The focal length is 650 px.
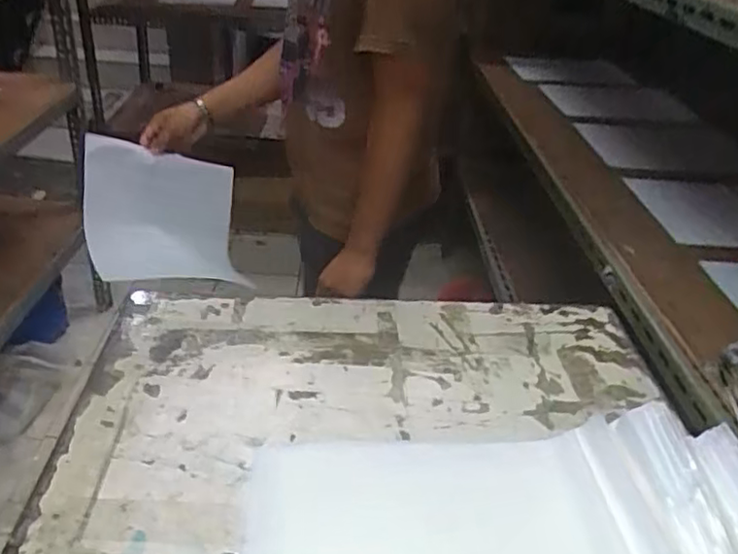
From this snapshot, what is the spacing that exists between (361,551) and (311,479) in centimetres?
9.8

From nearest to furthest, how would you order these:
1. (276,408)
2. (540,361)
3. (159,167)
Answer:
1. (276,408)
2. (540,361)
3. (159,167)

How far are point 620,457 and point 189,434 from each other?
0.447 metres

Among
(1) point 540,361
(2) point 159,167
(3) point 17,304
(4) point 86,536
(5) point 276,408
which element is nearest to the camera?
(4) point 86,536

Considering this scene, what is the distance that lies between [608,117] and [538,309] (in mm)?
788

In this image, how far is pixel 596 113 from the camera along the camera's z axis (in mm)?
1541

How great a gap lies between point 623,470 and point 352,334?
0.389 metres

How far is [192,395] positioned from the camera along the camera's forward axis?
76.1 centimetres

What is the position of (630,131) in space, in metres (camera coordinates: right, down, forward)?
(0.604, -0.336, 1.517)

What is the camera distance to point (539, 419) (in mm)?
776

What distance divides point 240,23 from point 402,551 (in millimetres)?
1946

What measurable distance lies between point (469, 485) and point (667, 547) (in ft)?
0.595

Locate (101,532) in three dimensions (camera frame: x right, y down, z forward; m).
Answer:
(-0.248, 0.236, 0.597)

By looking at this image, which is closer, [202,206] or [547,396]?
[547,396]

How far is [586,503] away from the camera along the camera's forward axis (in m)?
0.618

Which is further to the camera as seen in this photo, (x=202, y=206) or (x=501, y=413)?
(x=202, y=206)

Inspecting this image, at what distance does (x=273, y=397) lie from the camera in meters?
0.775

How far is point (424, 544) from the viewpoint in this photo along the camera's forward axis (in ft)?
1.987

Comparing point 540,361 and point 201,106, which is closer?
point 540,361

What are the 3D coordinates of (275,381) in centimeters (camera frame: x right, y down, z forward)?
(-11.5, 12.7, 79.1)

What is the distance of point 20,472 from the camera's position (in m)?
1.523

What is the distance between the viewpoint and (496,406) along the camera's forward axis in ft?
2.582

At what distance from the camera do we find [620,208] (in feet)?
3.794
